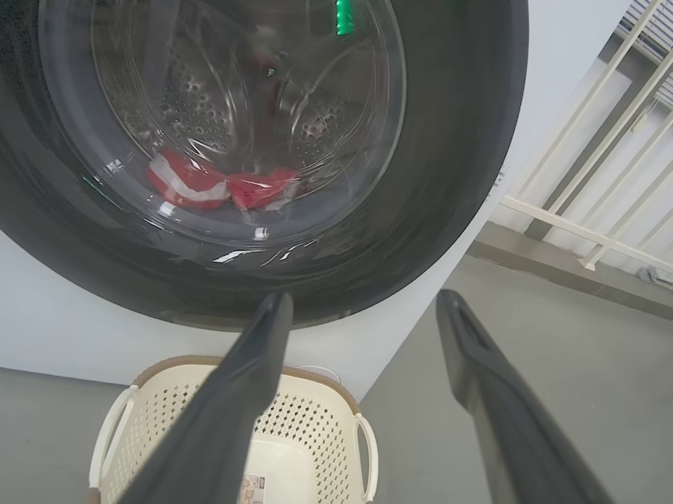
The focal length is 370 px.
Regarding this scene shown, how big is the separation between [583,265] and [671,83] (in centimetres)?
77.9

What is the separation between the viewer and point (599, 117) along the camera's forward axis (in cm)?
129.1

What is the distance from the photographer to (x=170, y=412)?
0.51 m

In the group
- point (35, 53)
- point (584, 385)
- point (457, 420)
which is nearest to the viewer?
point (35, 53)

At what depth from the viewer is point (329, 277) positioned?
1.324ft

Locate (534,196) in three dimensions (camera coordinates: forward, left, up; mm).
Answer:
(1447, -822, 228)

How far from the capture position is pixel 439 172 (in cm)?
33.3

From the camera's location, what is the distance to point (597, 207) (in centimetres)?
142.8

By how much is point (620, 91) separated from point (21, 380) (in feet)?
6.01

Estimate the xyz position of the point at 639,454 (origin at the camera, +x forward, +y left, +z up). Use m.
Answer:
(0.845, -0.763, -0.516)

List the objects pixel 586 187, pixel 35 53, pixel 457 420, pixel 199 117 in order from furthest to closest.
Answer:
pixel 586 187, pixel 457 420, pixel 199 117, pixel 35 53

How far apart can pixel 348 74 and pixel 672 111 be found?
1.58 meters

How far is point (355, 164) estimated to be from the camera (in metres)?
0.39

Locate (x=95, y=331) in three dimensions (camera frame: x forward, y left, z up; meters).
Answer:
(0.475, 0.304, -0.101)

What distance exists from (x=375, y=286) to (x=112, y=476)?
0.33 metres

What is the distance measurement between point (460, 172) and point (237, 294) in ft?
0.88

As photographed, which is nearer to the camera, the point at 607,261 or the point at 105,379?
the point at 105,379

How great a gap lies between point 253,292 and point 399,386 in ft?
1.52

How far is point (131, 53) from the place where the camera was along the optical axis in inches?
13.96

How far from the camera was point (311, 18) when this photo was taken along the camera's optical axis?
0.33m

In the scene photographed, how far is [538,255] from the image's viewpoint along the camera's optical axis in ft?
4.80

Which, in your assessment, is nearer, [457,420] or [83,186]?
[83,186]

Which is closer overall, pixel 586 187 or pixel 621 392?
pixel 621 392
